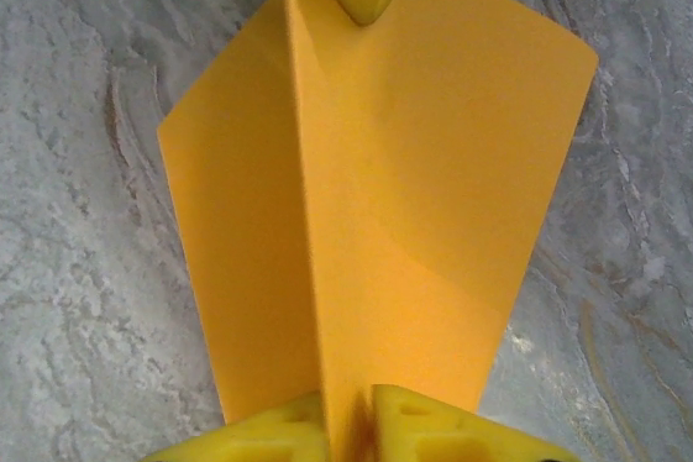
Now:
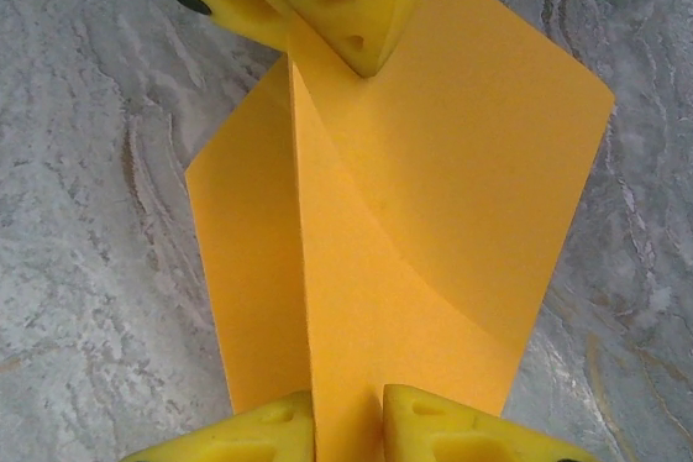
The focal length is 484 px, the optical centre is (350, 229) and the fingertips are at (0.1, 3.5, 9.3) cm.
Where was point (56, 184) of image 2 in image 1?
[33, 134]
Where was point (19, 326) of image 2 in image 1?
out of view
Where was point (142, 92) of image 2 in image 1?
[126, 43]
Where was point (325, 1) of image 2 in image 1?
out of view
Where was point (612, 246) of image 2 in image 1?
[606, 214]
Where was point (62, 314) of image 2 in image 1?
[37, 268]
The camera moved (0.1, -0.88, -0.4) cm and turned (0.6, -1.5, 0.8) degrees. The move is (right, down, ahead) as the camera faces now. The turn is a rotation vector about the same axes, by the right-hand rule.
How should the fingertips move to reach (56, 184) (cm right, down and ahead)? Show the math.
Same point in image 1: (33, 134)
Lens distortion: small
Without the rotation = (33, 134) rotated by (-0.6, 1.5, -0.8) degrees = (50, 145)
Disparity in y = 145 - 184 = -39 px
Pixels from centre = 145 - 229 = -84 px
Depth = (focal length * move down - pixels from centre * move ahead) / disparity = (484 * (-0.88) - (-84) * (-0.4)) / (-39) = (-425.92 - 33.6) / (-39) = -459.52 / (-39) = 11.8 cm
Right of the camera = (x - centre x) * depth / focal length = (56 - 350) * 11.8 / 484 = -7.2 cm
Down from the camera = (y - centre y) * depth / focal length = (184 - 229) * 11.8 / 484 = -1.1 cm
Offset = (right, down, depth) - fingertips = (-7.2, -1.1, 11.8) - (0.1, 3.5, 9.3) = (-7.3, -4.6, 2.5) cm
Would closing now pinch that exact spot? no
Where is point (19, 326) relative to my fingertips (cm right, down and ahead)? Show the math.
Same point in image 1: out of view, so can't triangulate
Depth: about 10.5 cm
Right of the camera = (x - centre x) * depth / focal length = (19 - 350) * 10.5 / 484 = -7.2 cm
Down from the camera = (y - centre y) * depth / focal length = (326 - 229) * 10.5 / 484 = 2.1 cm
Offset = (right, down, depth) - fingertips = (-7.2, 2.1, 10.5) - (0.1, 3.5, 9.3) = (-7.3, -1.4, 1.2) cm
Would closing now pinch that exact spot? no
